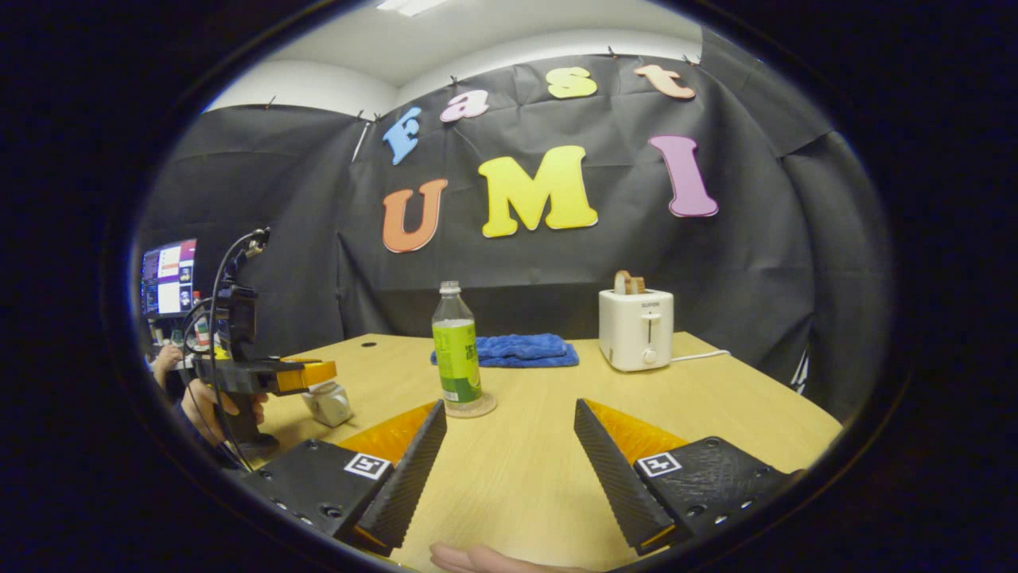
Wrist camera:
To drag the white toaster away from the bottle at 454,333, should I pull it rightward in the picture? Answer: yes
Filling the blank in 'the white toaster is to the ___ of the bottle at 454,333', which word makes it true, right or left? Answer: right
